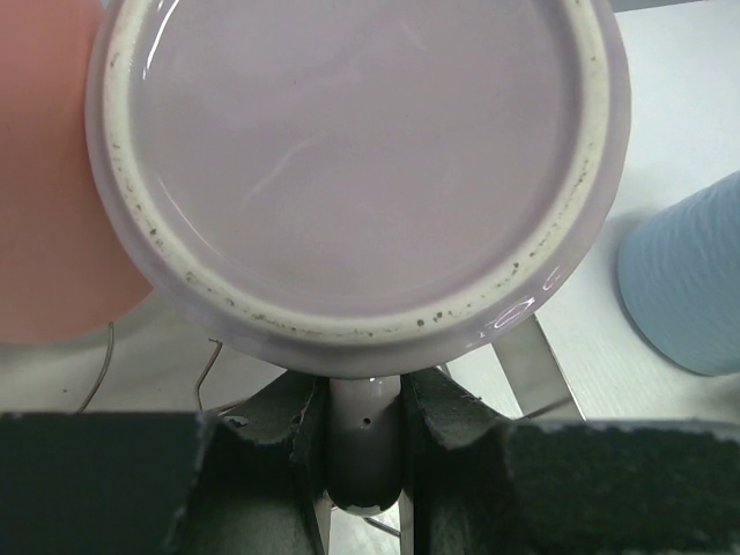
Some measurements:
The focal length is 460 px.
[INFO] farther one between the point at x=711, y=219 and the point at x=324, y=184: the point at x=711, y=219
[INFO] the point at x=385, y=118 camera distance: 8.5 cm
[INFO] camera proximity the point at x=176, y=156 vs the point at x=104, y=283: the point at x=176, y=156
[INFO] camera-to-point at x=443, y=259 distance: 8.1 cm
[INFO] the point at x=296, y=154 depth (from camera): 8.5 cm
